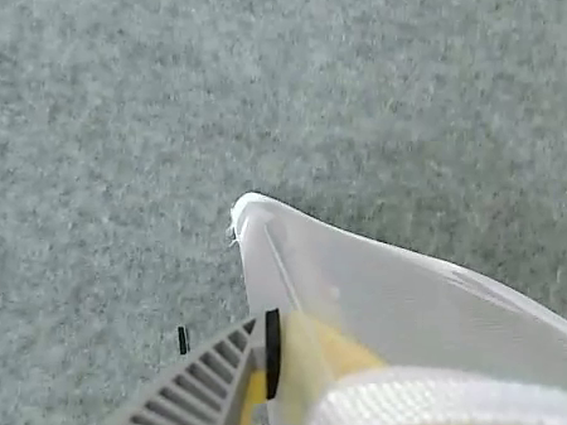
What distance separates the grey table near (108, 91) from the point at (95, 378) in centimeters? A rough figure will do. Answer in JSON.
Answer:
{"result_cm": 12}
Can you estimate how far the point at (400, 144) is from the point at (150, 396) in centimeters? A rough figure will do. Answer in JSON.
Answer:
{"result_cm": 20}
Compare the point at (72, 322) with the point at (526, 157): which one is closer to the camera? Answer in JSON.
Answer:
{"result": "point at (72, 322)"}
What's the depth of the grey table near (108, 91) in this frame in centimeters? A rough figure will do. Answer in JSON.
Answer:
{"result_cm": 25}
